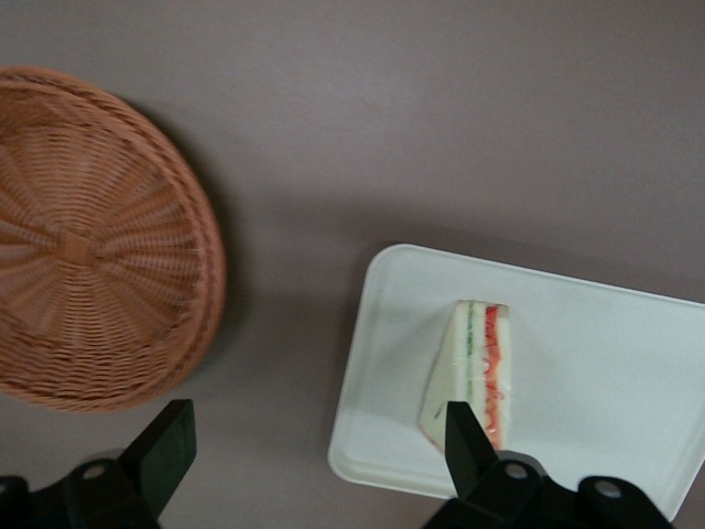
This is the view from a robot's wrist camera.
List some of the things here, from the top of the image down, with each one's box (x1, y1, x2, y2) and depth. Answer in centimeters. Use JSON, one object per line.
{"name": "brown wicker basket", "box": [0, 67, 225, 411], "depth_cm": 39.6}
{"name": "white rectangular tray", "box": [328, 245, 705, 519], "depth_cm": 42.5}
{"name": "sandwich", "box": [419, 301, 511, 451], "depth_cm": 37.1}

